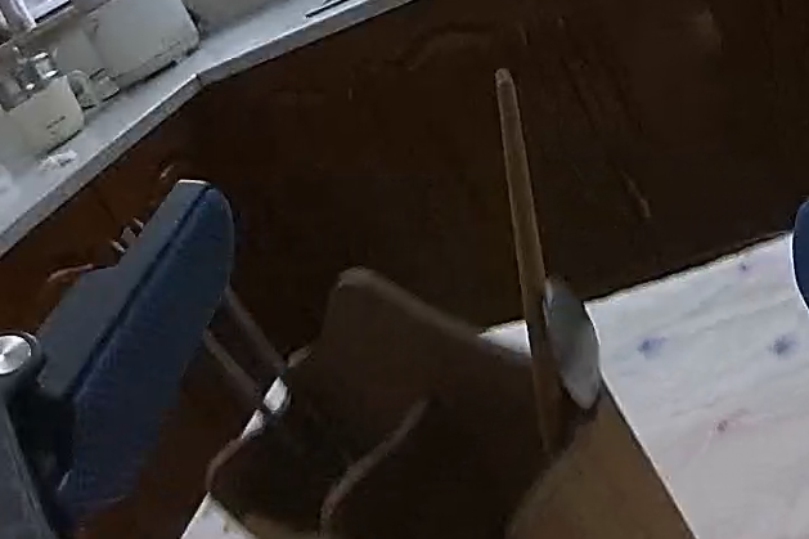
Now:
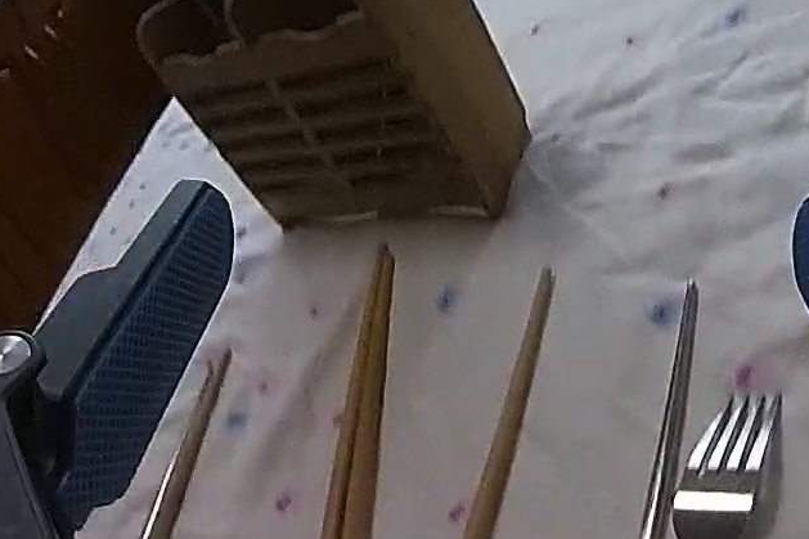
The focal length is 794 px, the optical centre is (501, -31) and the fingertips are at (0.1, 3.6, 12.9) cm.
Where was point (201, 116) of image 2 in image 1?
out of view
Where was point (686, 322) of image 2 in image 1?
out of view
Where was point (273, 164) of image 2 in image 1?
out of view
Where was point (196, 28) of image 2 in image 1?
[278, 477]
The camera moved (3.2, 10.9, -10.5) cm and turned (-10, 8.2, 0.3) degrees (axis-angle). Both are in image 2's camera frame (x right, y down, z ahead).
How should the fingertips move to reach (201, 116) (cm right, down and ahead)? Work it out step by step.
Match in image 1: out of view, so can't triangulate
Depth by eye: about 34.6 cm
Right of the camera: about -14.0 cm
Down from the camera: about 6.8 cm
Offset = (right, down, depth) - fingertips = (-14.0, 6.8, 34.6) - (0.1, 3.6, 12.9) = (-14.1, 3.2, 21.7) cm
Would the fingertips close on that exact spot? no
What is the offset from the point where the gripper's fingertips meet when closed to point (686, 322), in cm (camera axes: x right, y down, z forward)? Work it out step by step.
Match in image 1: out of view, so can't triangulate
Depth by eye: about 23.5 cm
Right of the camera: about 6.0 cm
Down from the camera: about 11.5 cm
Offset = (right, down, depth) - fingertips = (6.0, 11.5, 23.5) - (0.1, 3.6, 12.9) = (5.9, 7.9, 10.6) cm
Would the fingertips close on that exact spot? no
